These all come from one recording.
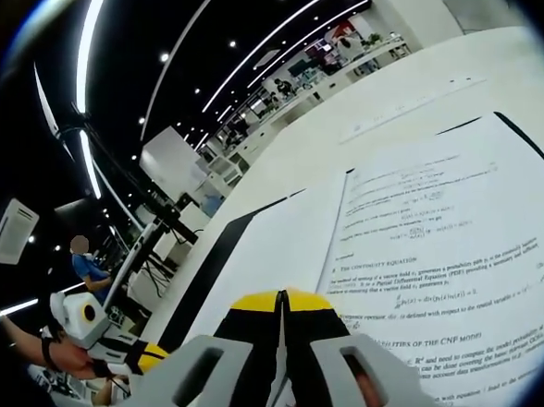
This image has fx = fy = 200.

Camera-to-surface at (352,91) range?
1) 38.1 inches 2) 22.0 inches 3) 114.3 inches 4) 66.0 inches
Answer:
2) 22.0 inches
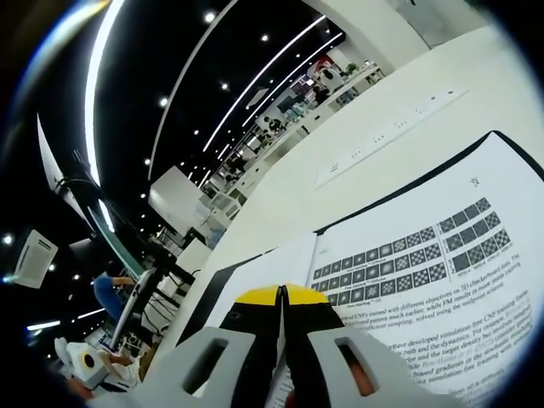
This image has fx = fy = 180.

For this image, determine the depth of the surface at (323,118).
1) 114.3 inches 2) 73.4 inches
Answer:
2) 73.4 inches
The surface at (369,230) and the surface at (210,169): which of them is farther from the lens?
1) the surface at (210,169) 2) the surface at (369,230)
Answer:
1) the surface at (210,169)
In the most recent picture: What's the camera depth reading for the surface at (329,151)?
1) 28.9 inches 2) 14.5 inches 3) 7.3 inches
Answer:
2) 14.5 inches
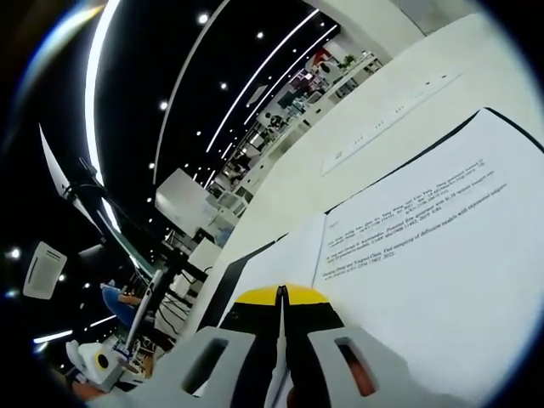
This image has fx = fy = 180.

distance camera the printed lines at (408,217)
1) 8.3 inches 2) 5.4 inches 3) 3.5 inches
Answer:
3) 3.5 inches
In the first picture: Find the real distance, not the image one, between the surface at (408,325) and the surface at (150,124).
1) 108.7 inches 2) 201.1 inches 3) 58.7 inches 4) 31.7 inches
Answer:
2) 201.1 inches
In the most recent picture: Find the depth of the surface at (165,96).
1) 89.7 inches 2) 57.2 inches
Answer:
1) 89.7 inches
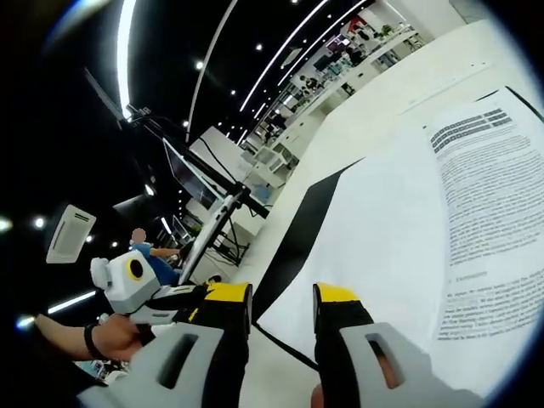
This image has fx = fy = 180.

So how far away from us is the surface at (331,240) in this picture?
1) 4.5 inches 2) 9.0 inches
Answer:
2) 9.0 inches
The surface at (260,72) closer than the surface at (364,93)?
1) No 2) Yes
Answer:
1) No
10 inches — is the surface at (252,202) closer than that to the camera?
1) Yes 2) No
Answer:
2) No
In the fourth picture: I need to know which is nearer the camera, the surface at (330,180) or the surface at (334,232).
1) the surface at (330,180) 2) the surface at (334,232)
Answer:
2) the surface at (334,232)
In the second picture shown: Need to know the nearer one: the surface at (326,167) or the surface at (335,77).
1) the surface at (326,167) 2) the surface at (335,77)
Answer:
1) the surface at (326,167)
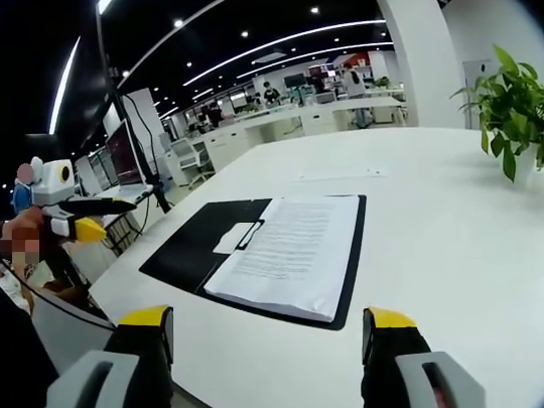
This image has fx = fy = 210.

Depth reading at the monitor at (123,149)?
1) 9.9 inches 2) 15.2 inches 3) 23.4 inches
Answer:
3) 23.4 inches
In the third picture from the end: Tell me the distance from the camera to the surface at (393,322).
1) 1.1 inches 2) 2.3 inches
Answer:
2) 2.3 inches
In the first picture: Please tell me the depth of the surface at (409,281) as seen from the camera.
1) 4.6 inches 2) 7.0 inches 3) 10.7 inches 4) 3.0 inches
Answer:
4) 3.0 inches
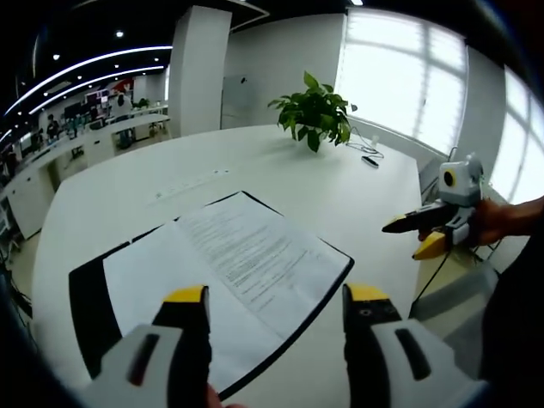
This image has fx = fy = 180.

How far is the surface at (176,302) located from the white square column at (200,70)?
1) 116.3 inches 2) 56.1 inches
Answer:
1) 116.3 inches
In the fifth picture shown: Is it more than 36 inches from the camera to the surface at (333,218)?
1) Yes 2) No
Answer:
2) No
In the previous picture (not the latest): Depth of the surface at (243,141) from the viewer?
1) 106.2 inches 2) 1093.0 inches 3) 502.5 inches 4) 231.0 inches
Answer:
1) 106.2 inches
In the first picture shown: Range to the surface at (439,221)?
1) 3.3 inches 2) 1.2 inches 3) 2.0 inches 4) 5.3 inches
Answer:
1) 3.3 inches
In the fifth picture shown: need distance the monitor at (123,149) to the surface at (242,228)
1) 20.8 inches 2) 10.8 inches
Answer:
1) 20.8 inches
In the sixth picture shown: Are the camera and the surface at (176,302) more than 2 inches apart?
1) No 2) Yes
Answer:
2) Yes
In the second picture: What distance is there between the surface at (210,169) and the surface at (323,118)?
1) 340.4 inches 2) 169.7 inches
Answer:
2) 169.7 inches
